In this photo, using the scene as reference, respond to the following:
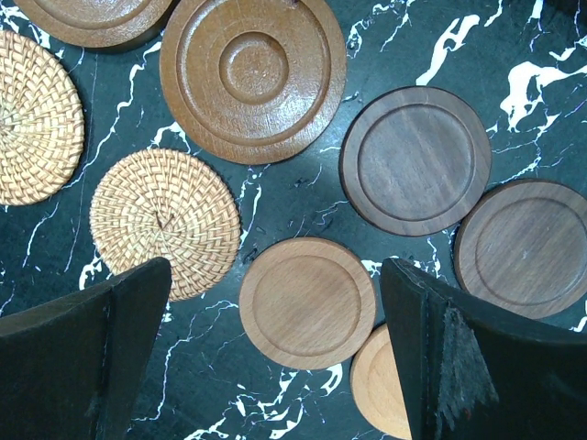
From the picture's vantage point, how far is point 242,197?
0.230 meters

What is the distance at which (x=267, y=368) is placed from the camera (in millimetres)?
249

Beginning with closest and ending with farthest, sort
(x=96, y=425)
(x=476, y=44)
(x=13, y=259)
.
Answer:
1. (x=96, y=425)
2. (x=476, y=44)
3. (x=13, y=259)

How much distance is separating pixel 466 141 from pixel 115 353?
0.207m

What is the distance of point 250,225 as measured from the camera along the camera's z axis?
233 millimetres

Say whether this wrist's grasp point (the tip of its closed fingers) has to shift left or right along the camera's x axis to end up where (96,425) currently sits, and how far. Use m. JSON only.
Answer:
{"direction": "left", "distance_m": 0.042}

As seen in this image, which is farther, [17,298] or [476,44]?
[17,298]

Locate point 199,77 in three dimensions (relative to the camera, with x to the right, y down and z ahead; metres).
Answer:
(-0.056, -0.086, 0.210)

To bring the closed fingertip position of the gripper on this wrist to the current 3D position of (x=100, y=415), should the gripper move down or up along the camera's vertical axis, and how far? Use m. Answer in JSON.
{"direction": "down", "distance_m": 0.033}

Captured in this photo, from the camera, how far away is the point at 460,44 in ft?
0.686

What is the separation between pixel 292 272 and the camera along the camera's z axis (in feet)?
0.755

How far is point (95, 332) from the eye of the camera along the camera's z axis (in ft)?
0.296

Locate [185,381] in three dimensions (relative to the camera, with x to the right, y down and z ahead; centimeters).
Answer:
(-7.7, 11.2, 25.4)

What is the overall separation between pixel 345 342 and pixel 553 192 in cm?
15.6

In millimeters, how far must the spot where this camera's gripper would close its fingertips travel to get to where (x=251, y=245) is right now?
88

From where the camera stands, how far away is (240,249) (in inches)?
9.31

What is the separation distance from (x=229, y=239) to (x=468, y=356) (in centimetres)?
17.2

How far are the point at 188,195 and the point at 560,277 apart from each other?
0.779ft

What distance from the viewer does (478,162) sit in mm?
213

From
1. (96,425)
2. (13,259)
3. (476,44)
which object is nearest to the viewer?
(96,425)

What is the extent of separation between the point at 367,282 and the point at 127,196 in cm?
16.1

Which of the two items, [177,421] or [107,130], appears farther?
[177,421]

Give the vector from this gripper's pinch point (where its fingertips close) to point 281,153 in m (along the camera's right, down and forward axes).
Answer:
(0.000, -0.058, 0.064)

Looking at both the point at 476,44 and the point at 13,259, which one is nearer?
the point at 476,44

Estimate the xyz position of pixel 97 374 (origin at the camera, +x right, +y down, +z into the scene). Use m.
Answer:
(-0.050, 0.038, 0.091)

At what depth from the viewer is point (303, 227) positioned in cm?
23.2

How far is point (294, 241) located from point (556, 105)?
0.577 feet
